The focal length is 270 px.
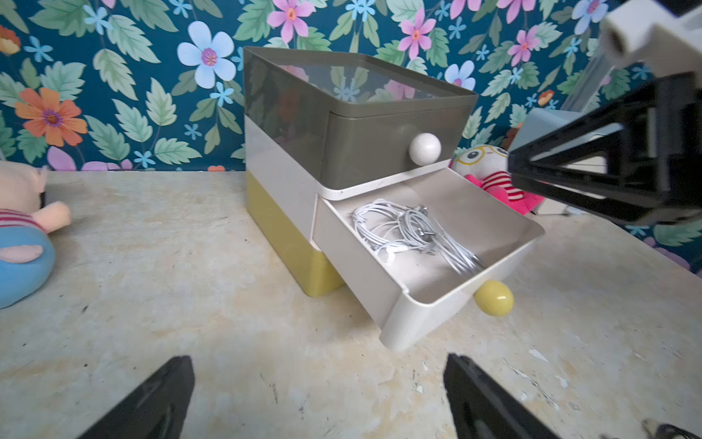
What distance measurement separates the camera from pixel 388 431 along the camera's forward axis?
242 mm

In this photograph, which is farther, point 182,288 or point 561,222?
point 561,222

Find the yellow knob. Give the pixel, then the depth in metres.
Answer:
[494,299], 0.234 metres

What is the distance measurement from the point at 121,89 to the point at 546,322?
0.71m

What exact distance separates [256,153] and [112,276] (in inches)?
8.43

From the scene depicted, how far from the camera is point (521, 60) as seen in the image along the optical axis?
0.63 meters

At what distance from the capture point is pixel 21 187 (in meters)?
0.27

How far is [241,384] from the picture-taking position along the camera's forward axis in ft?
0.79

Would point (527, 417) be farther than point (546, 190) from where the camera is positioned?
No

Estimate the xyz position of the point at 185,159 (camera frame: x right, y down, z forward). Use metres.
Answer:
(-0.322, -0.109, 0.493)

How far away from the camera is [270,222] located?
35.8 centimetres

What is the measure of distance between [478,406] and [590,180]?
0.16 metres

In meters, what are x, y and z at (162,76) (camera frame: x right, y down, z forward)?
(-0.311, -0.221, 0.413)

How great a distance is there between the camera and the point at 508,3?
1.810 feet

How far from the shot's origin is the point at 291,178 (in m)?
0.28

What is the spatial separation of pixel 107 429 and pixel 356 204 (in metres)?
0.26

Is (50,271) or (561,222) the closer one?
(50,271)

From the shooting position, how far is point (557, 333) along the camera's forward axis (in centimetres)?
37.6
